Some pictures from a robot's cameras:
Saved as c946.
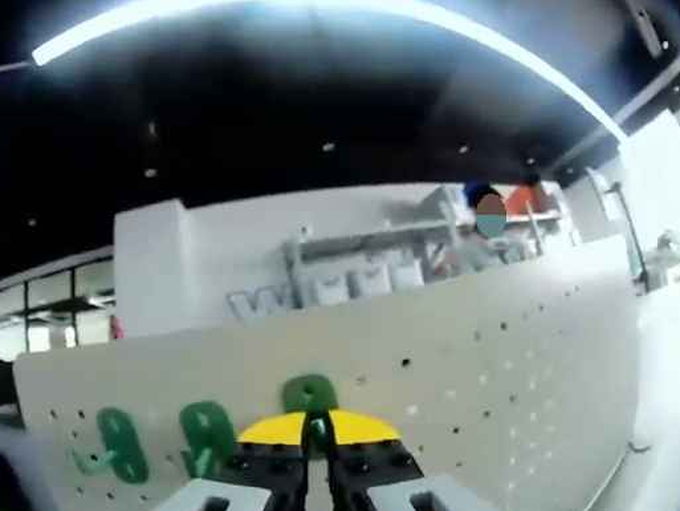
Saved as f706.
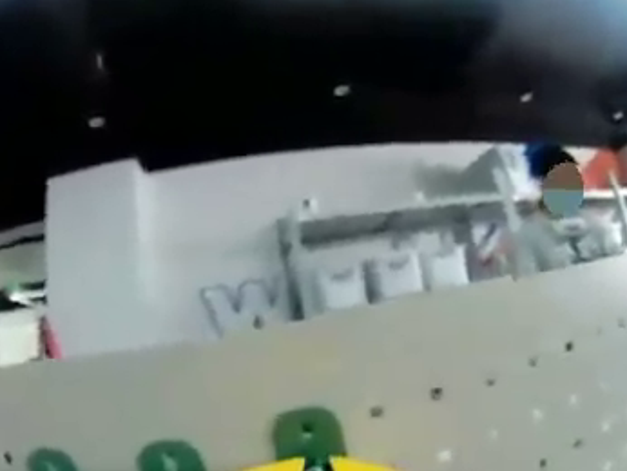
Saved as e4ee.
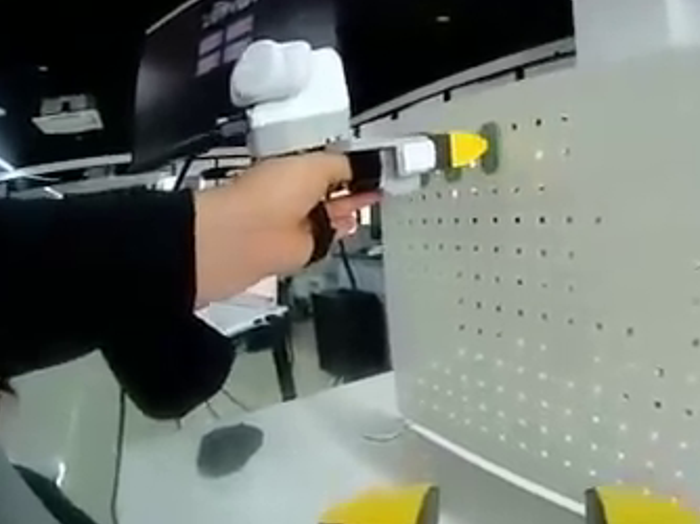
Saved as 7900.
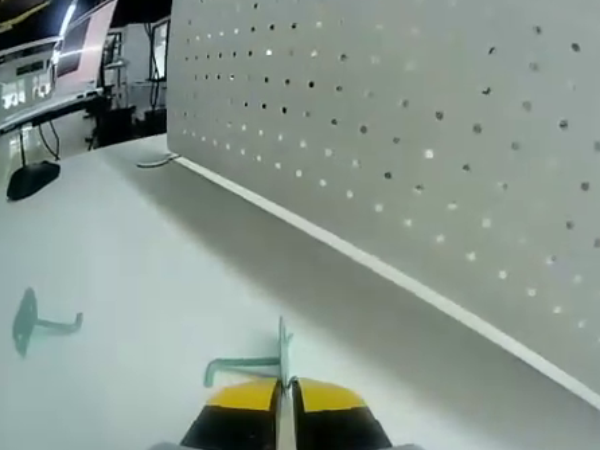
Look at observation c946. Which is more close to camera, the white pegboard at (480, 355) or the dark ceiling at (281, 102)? The white pegboard.
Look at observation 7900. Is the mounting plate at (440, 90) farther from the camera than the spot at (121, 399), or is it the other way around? The mounting plate at (440, 90).
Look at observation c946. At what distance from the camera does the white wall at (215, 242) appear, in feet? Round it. ~8 feet.
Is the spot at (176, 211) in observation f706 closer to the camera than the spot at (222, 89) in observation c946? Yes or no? No.
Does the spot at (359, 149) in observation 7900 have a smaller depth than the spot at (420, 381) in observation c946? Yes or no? No.
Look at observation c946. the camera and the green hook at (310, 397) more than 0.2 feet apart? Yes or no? Yes.
